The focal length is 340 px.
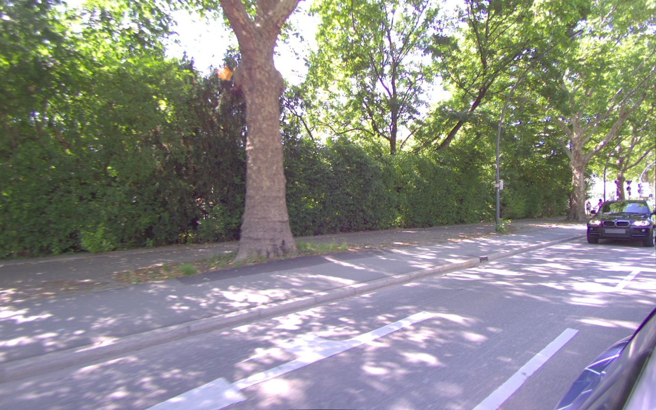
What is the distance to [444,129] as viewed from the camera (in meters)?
18.8

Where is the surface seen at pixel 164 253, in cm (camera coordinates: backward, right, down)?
(-878, -411, 131)

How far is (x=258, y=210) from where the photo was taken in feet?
24.9

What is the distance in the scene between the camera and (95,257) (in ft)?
26.6

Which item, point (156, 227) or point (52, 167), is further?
point (156, 227)

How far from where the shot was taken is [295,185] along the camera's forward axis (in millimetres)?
12128

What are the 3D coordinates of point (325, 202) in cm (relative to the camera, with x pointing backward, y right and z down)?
(-1340, 5, 7)

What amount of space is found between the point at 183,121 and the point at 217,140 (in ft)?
4.26

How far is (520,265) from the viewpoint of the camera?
842 centimetres

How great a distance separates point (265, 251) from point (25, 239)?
5500 millimetres

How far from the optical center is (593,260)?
8.98 m

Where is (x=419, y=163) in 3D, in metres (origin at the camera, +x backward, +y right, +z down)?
(-17.44, 4.91, -1.87)

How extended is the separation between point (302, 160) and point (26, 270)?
8.28 m

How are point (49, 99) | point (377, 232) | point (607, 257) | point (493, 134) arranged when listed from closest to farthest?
1. point (49, 99)
2. point (607, 257)
3. point (377, 232)
4. point (493, 134)

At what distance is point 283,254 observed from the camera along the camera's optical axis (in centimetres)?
762

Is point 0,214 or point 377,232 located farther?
point 377,232

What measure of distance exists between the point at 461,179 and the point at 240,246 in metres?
16.2

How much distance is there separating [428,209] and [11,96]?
54.0 ft

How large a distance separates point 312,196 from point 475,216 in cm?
1322

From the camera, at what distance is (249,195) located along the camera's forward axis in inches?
303

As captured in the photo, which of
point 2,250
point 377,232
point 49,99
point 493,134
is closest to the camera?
point 2,250

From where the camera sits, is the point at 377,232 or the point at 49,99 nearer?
the point at 49,99

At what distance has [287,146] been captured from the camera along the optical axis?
12.2 metres
